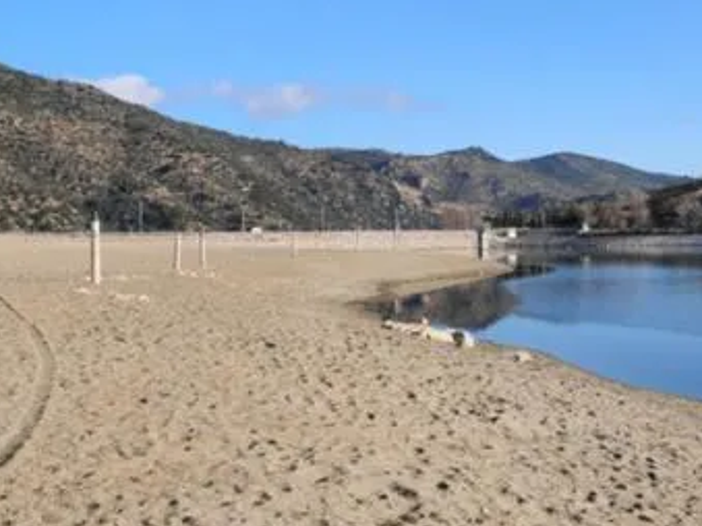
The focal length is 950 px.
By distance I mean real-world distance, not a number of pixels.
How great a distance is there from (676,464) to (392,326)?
1163 cm

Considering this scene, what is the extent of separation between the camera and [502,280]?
5710 cm

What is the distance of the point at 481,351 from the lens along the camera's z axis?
18.4 meters

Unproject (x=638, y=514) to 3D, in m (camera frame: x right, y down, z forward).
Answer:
(2.25, 1.97, 7.41)

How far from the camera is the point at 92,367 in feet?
38.8

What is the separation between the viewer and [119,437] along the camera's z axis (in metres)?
8.26

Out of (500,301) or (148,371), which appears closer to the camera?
(148,371)

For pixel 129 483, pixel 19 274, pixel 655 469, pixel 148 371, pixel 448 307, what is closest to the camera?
pixel 129 483

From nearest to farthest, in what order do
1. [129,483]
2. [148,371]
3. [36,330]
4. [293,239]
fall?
[129,483], [148,371], [36,330], [293,239]

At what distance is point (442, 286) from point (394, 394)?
36.1 meters

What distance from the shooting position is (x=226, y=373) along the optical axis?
1199 cm

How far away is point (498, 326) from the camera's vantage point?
30254mm

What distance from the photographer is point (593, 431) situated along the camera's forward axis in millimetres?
10691

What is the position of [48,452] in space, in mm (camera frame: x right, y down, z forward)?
(-2387, 1499, 7566)

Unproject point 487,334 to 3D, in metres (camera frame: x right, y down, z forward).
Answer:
(3.96, 2.07, 27.45)

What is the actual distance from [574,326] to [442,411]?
2143 cm

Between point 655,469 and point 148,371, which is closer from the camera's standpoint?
point 655,469

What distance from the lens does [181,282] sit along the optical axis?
29677 millimetres

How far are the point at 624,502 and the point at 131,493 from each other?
12.9 feet

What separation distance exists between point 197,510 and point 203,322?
37.9 feet

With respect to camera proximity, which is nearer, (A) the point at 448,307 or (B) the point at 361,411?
(B) the point at 361,411

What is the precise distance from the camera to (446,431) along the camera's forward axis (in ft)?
31.3

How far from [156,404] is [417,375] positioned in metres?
4.43
